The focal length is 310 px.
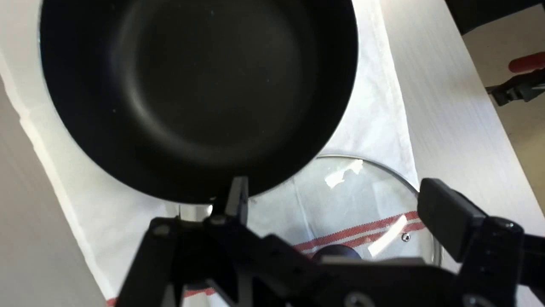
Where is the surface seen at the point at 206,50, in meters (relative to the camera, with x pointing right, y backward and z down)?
(-0.070, -0.323, -0.108)

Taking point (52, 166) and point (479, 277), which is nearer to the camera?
point (479, 277)

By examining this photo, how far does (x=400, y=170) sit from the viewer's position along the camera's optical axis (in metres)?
0.35

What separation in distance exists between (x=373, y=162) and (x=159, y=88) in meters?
0.24

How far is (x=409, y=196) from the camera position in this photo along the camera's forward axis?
0.36 metres

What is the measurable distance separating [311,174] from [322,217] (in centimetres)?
5.3

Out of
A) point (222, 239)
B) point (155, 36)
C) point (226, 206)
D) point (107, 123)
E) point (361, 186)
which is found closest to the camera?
point (222, 239)

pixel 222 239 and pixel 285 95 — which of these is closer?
pixel 222 239

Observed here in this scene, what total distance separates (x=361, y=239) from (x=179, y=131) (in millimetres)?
239

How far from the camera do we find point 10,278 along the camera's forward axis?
0.39 m

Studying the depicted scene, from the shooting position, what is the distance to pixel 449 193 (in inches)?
5.48

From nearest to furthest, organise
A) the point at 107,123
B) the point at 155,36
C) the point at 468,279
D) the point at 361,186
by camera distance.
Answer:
the point at 468,279, the point at 107,123, the point at 155,36, the point at 361,186

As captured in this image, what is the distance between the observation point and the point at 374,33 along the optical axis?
1.087ft

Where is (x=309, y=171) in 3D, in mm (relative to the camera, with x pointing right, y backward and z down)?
(40, -355, 19)

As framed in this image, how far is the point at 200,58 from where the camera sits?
32.4cm

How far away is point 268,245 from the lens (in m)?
0.09

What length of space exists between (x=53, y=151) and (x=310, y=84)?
303 mm

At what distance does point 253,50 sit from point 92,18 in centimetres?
14.7

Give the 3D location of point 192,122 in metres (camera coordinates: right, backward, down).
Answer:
(-0.087, -0.331, -0.034)

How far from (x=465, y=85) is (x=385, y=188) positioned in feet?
0.46

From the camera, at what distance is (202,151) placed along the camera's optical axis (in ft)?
1.09

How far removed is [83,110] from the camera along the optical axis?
0.890 ft

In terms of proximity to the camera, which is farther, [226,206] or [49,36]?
[49,36]
